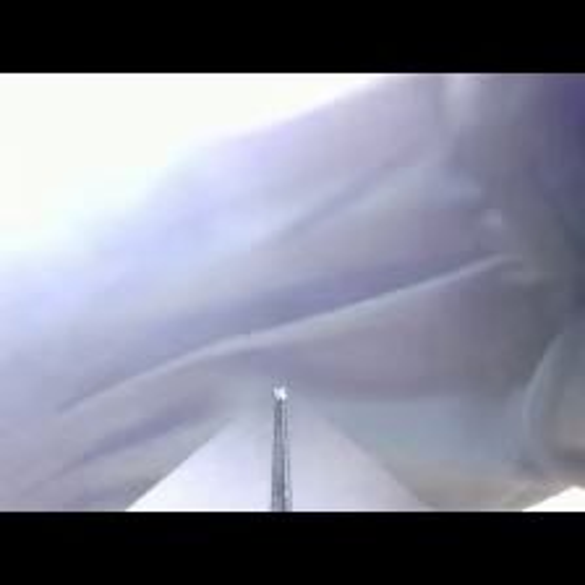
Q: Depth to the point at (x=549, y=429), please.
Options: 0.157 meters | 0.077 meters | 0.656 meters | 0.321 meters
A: 0.321 meters
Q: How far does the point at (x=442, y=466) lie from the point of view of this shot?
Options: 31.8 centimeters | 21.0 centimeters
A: 31.8 centimeters
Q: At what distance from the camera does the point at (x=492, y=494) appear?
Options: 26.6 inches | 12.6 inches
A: 12.6 inches
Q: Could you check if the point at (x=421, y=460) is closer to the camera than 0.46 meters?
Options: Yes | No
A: Yes
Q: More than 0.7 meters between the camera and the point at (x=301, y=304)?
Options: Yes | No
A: No
